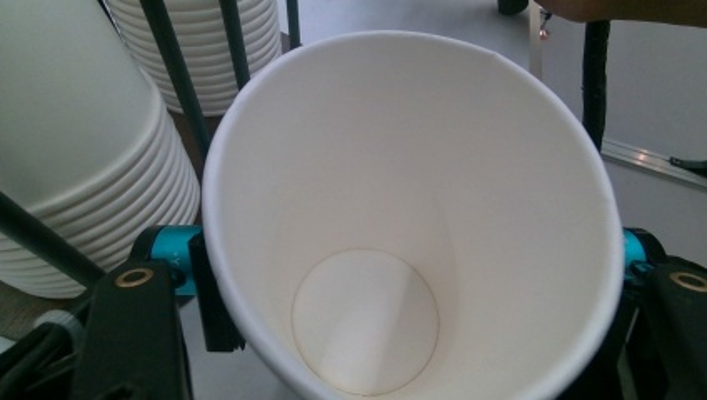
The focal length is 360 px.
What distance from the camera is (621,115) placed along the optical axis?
1265 mm

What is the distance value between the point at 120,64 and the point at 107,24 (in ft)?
0.03

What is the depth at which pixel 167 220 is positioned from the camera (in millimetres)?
130

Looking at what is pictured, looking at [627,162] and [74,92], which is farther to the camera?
[627,162]

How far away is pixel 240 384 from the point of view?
125 mm

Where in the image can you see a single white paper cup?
(409,225)

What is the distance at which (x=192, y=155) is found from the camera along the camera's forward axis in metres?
0.16

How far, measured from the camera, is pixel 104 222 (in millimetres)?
106

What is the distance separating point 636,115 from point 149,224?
5.259ft

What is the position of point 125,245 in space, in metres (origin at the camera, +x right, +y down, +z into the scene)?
(-0.073, 0.015, 0.117)

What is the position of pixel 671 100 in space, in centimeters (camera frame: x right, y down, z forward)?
(118.6, -36.5, 133.0)

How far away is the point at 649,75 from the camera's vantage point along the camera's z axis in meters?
1.41

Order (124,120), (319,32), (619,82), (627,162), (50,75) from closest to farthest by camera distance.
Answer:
(50,75) → (124,120) → (319,32) → (627,162) → (619,82)

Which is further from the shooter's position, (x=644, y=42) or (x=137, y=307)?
(x=644, y=42)

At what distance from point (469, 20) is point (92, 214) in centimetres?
29.9

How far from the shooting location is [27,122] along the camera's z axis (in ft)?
0.27

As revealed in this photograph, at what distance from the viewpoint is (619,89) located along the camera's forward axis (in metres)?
1.36

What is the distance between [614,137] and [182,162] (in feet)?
4.73
